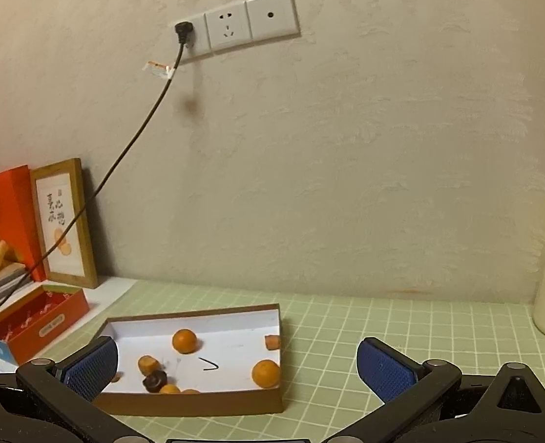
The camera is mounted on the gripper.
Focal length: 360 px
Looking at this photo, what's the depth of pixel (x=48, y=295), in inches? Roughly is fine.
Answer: 31 in
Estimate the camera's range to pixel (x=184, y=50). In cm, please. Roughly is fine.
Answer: 66 cm
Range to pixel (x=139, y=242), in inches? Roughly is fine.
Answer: 34 in
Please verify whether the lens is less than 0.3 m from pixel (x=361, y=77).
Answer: no
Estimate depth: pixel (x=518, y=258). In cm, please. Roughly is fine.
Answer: 55 cm
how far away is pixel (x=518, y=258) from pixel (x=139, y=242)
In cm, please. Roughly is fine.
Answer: 84 cm
